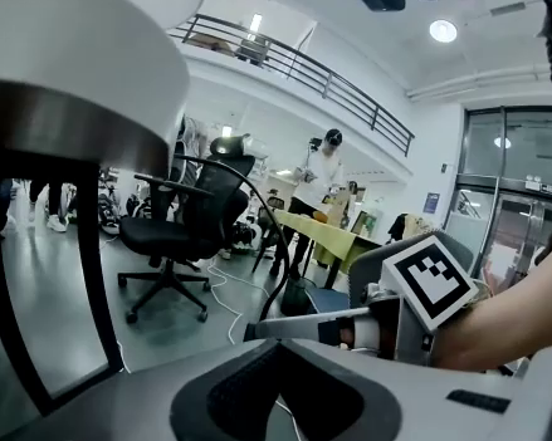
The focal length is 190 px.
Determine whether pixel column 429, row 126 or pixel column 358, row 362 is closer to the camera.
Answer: pixel column 358, row 362
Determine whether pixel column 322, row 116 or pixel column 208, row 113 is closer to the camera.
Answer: pixel column 322, row 116
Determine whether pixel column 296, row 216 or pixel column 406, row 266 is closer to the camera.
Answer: pixel column 406, row 266
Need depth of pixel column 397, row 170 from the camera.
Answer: 390 cm
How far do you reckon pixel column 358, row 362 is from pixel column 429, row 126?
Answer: 567 cm
